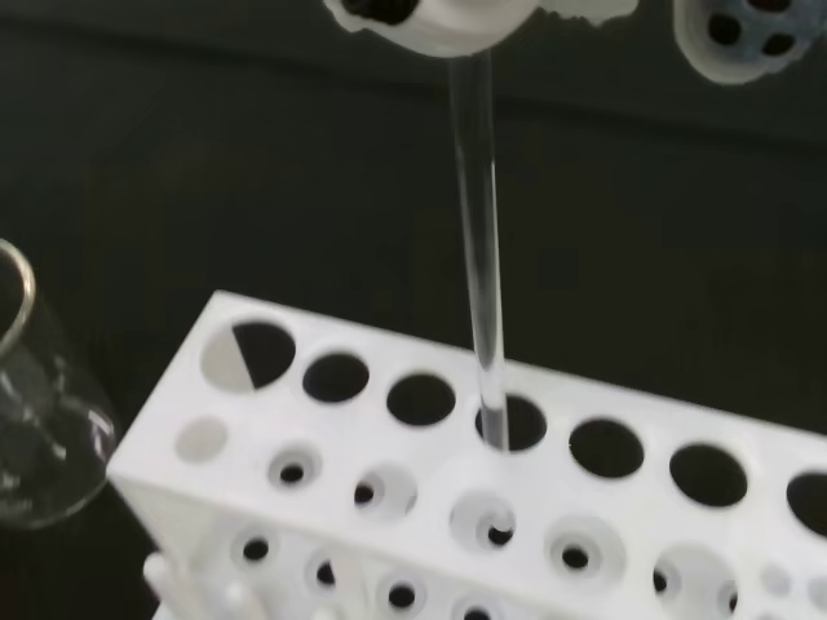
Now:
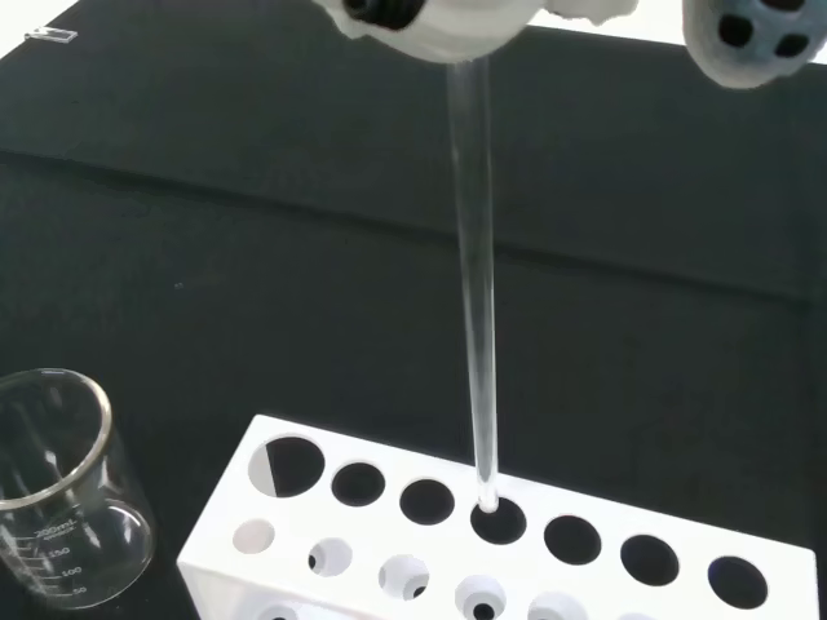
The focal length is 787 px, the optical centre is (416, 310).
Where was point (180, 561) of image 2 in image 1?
[111, 470]
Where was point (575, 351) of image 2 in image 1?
[622, 229]
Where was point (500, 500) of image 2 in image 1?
[510, 397]
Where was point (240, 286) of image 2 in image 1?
[230, 158]
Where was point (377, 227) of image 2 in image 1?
[391, 90]
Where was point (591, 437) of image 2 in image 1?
[637, 328]
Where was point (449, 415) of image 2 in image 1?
[466, 303]
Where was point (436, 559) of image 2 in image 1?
[428, 471]
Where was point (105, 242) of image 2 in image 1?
[80, 111]
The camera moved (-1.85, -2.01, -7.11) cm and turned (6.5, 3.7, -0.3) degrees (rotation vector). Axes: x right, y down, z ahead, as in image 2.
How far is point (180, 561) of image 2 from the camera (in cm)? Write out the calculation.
Same point in image 1: (111, 470)
Lens distortion: small
With the camera's turn undone = (111, 470) rotated by (-6.5, -3.7, 0.3) degrees = (39, 570)
Shift in x = 39 - 180 = -141 px
Pixels from centre = 39 - 416 = -377 px
Depth = (focal length · move right - pixels from centre · move ahead) / shift = (787 · (-1.85) - (-377) · (-7.11)) / (-141) = (-1455.95 - 2680.47) / (-141) = -4136.42 / (-141) = 29.3 cm
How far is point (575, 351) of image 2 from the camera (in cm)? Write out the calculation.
Same point in image 1: (622, 229)
Lens distortion: small
With the camera's turn undone = (622, 229) rotated by (-6.5, -3.7, 0.3) degrees = (568, 320)
Shift in y = 320 - 351 = -31 px
Pixels from centre = 320 - 310 = 10 px
Depth = (focal length · move down - pixels from centre · move ahead) / shift = (787 · (-2.01) - 10 · (-7.11)) / (-31) = (-1581.87 - (-71.1)) / (-31) = -1510.77 / (-31) = 48.7 cm
